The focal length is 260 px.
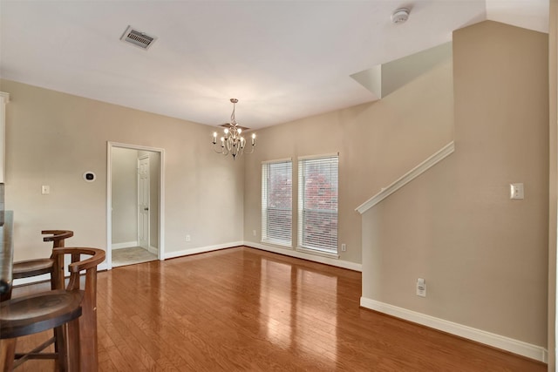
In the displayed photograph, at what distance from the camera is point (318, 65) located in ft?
9.82

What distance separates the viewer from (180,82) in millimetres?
3418

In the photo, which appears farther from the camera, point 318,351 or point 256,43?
point 256,43

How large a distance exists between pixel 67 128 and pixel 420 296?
5.17 metres

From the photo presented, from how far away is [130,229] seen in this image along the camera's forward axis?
6062 mm

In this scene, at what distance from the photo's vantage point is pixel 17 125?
11.4 ft

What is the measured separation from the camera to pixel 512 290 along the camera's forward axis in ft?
6.82

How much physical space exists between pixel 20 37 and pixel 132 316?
9.65 ft

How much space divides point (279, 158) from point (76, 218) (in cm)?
361

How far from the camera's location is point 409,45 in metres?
2.64

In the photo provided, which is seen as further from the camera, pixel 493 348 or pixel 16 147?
pixel 16 147

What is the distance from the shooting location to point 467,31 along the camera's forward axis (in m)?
2.36

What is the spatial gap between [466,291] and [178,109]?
4.72 m

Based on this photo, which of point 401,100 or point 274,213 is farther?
point 274,213

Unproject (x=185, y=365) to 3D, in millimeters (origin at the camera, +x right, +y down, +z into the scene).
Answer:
(-706, 1354, 1936)

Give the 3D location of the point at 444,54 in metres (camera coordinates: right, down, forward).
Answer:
(2.24, -1.79, 3.49)

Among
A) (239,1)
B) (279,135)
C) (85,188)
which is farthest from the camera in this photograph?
(279,135)

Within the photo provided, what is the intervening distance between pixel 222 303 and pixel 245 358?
3.45 feet

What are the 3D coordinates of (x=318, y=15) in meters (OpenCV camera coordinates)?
(0.33, -1.43, 2.16)

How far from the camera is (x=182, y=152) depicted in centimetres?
520

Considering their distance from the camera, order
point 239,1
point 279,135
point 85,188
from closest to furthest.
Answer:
point 239,1 < point 85,188 < point 279,135

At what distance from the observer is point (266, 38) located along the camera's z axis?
2473 millimetres

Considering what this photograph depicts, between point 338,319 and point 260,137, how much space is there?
4237mm
